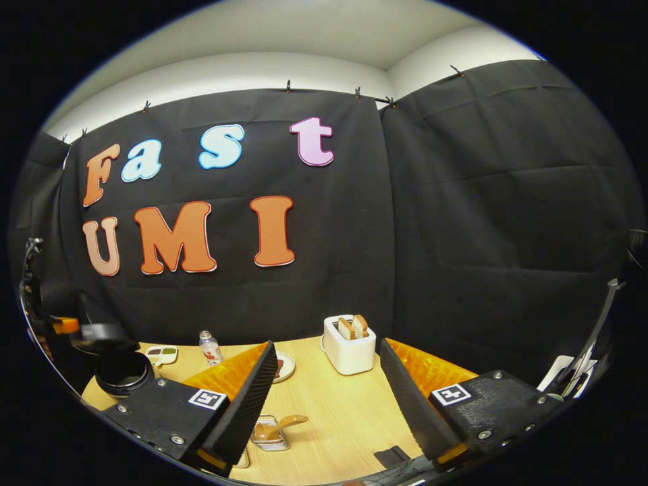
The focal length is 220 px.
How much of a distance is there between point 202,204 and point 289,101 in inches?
25.69

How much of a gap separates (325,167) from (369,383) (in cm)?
91.8

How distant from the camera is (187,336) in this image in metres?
0.737

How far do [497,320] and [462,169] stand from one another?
62.4 centimetres

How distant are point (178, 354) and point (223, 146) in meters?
1.004

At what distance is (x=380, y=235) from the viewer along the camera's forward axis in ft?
3.124

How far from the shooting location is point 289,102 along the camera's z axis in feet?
2.591

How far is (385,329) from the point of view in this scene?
39.13 inches

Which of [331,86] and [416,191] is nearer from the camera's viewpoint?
[416,191]

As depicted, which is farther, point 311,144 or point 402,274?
point 402,274

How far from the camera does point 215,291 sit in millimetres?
769

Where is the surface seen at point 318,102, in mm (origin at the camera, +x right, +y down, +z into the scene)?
(-30, -767, 827)

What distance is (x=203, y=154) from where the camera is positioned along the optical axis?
27.86 inches

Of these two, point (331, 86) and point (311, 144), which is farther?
point (331, 86)

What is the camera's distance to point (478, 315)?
576mm

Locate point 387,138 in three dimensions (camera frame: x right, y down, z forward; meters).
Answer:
(0.330, -0.620, 0.970)

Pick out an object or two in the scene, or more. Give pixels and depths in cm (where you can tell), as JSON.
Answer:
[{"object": "clear chopstick holder", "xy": [268, 435]}, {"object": "toaster", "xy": [349, 345], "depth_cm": 53.2}, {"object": "rice cooker", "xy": [121, 370]}, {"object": "counter", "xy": [336, 405], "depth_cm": 40.9}]

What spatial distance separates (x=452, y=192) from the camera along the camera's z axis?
68.8cm
